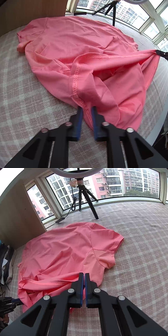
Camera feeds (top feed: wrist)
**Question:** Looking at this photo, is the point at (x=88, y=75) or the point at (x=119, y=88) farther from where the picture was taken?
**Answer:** The point at (x=119, y=88)

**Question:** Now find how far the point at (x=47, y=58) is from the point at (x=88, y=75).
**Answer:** Roughly 90 millimetres

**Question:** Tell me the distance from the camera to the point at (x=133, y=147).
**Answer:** Roughly 38 millimetres

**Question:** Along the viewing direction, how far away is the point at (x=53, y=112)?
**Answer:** Roughly 131 millimetres

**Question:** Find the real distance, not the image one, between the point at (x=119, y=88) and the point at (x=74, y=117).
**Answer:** Roughly 106 millimetres

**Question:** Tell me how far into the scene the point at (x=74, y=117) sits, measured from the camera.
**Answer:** Roughly 90 millimetres

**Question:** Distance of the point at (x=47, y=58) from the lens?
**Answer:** Roughly 137 millimetres

